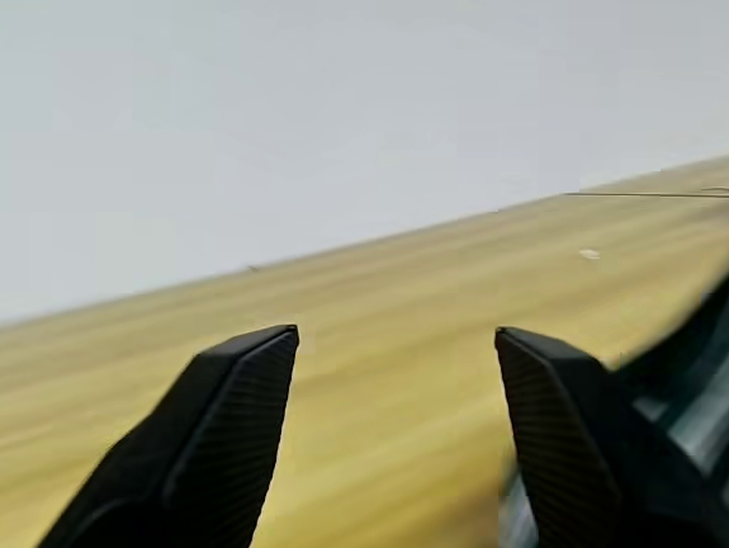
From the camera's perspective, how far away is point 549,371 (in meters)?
0.067

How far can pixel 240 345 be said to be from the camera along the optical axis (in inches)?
3.03

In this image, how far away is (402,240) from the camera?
787 millimetres

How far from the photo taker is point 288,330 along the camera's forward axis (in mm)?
96

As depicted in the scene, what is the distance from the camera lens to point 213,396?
0.063 metres

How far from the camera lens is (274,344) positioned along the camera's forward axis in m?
0.085

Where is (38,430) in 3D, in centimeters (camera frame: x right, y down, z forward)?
(-29.0, 14.0, 34.6)

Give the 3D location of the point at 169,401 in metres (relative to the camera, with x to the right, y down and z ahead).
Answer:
(-0.033, 0.021, 0.065)

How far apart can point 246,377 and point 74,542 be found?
3.2cm

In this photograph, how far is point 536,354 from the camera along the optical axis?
0.073 metres

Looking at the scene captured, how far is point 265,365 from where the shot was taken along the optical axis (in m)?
0.081

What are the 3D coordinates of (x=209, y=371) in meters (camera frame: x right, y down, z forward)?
(-0.028, 0.017, 0.069)

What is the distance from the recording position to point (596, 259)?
537 mm
